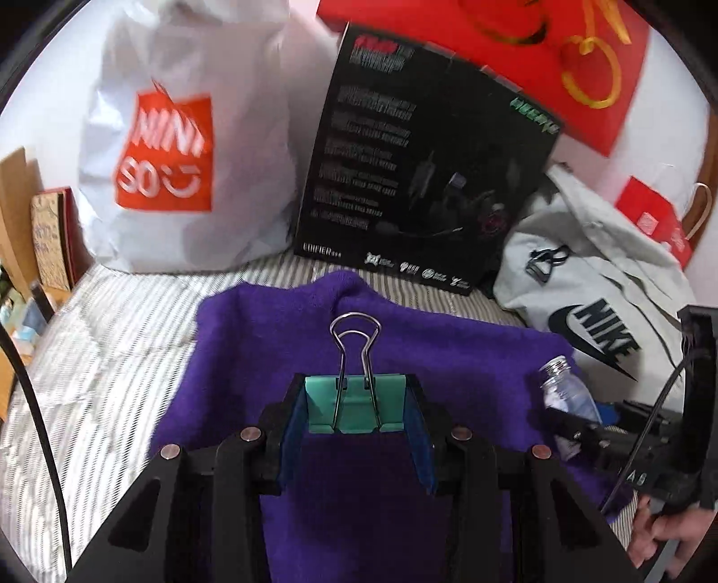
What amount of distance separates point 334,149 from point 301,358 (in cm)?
16.8

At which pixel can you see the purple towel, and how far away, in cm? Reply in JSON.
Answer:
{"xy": [448, 354], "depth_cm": 22.1}

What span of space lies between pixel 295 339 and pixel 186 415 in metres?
0.092

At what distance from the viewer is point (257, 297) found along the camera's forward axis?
181 mm

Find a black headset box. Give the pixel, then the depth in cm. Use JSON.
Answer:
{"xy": [426, 179], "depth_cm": 21.5}

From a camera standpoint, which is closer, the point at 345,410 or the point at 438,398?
the point at 345,410

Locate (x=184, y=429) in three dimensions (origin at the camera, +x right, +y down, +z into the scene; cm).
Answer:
(-8.2, 5.7, 10.6)

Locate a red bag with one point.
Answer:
(538, 54)

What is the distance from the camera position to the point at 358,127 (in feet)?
0.608

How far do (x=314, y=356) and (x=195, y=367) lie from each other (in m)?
0.083

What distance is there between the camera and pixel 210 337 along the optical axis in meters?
0.149

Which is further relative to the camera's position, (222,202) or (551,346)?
(551,346)

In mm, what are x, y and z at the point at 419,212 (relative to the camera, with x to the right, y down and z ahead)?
(60, -92, 240)

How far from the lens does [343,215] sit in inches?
9.62

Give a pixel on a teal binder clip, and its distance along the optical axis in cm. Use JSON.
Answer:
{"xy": [354, 403], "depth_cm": 11.1}

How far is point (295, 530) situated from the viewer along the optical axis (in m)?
0.111

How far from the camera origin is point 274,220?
23.9 cm

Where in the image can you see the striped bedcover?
(112,340)

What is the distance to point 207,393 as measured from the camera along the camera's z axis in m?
0.128

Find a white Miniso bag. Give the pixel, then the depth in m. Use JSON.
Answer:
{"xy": [179, 152], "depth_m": 0.120}

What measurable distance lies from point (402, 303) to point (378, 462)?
6.23 inches

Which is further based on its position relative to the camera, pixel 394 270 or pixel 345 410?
pixel 394 270

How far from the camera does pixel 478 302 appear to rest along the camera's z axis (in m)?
0.313
